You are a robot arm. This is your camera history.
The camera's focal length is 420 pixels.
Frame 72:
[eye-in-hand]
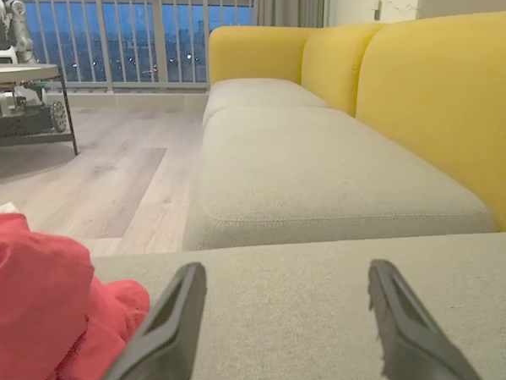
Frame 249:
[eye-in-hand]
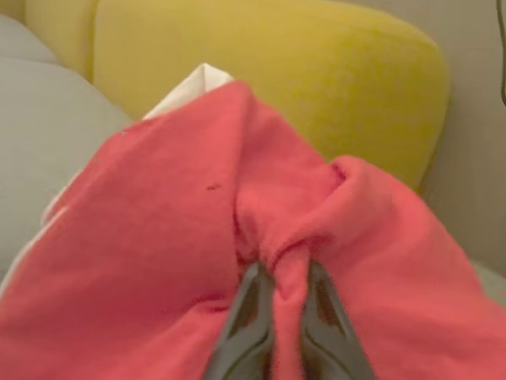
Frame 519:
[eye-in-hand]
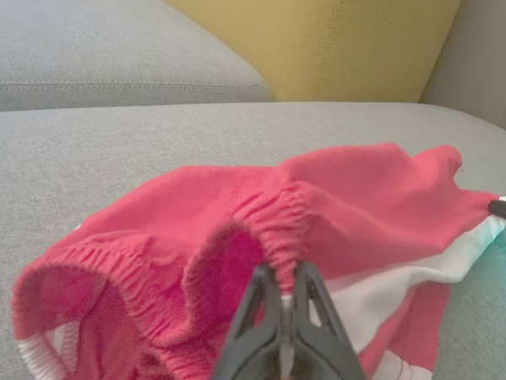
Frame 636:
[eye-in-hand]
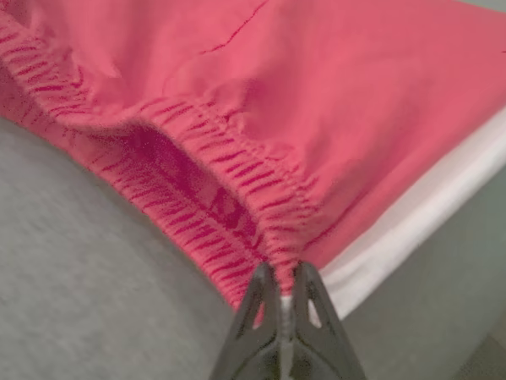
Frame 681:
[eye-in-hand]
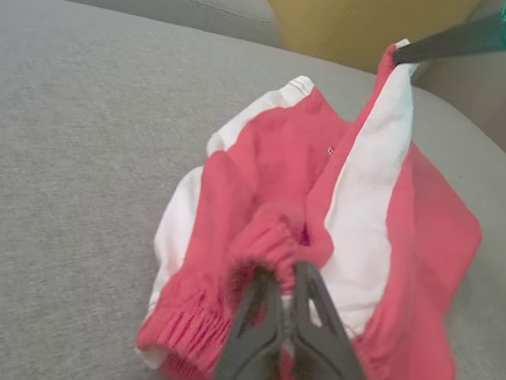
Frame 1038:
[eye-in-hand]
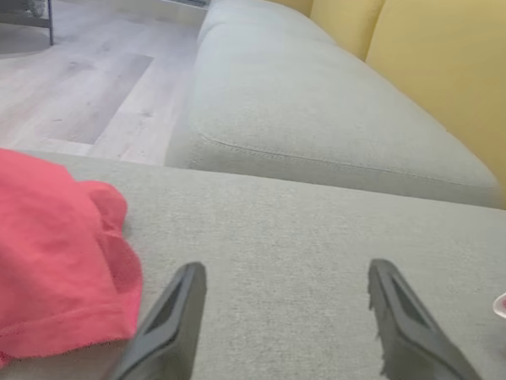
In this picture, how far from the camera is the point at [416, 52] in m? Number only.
1.1
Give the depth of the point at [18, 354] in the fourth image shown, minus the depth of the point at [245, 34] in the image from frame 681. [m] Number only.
-0.5
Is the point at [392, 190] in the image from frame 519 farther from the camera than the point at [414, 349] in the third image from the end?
Yes
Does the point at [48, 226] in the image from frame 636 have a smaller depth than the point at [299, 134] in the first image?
Yes
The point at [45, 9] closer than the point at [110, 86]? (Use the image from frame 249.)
No
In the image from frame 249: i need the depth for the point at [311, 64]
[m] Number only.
0.6
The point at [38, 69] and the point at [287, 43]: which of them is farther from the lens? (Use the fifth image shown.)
point at [287, 43]
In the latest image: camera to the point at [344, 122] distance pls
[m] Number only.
0.7
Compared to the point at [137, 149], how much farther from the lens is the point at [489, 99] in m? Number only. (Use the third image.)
0.4
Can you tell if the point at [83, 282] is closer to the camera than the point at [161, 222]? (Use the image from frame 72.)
Yes
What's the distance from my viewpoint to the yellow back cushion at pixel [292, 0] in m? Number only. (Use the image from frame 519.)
0.7
